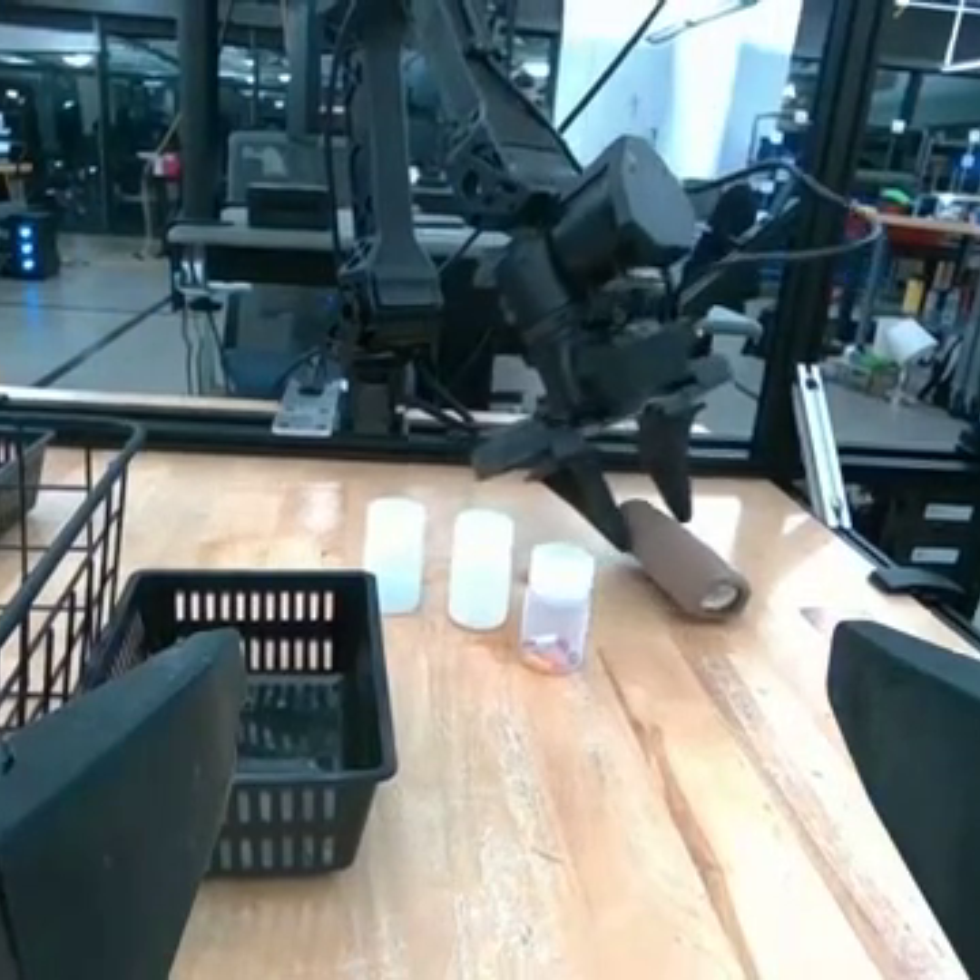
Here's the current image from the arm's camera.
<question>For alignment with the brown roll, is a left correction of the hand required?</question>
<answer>no</answer>
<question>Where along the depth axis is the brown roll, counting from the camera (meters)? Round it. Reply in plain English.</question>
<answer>About 0.54 metres from the camera.</answer>
